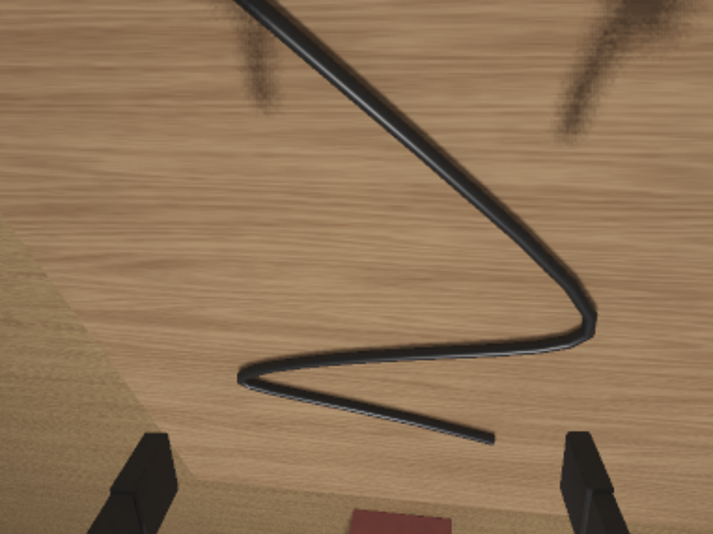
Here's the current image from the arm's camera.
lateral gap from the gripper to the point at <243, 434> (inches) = left 3.8
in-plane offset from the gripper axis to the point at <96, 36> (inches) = left 3.6; up 3.6
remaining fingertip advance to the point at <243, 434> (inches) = 7.5
